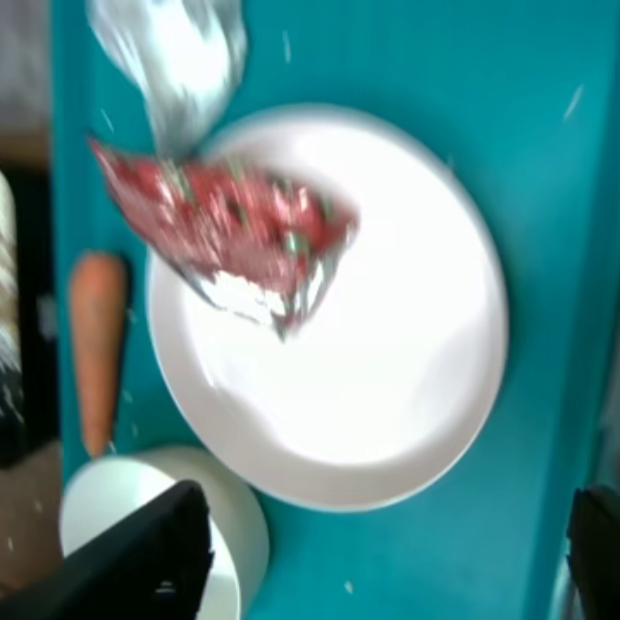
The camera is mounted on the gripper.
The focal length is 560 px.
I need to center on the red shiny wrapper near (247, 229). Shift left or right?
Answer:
left
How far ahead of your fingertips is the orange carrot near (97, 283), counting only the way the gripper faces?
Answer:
~21.1 cm
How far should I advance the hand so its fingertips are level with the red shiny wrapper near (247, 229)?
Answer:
~17.2 cm
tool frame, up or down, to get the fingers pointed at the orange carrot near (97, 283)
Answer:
down
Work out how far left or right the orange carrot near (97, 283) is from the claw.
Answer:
left 16.2 cm
